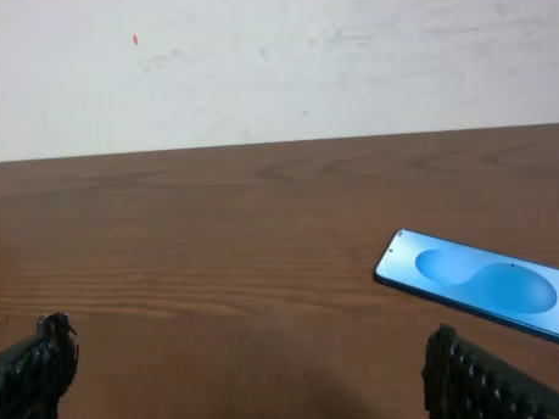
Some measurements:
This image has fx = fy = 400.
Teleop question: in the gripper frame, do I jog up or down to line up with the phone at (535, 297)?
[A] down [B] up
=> [A] down
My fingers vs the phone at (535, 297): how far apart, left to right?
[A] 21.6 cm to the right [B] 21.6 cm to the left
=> [A] 21.6 cm to the right
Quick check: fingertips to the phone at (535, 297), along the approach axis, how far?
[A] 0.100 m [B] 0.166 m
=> [B] 0.166 m
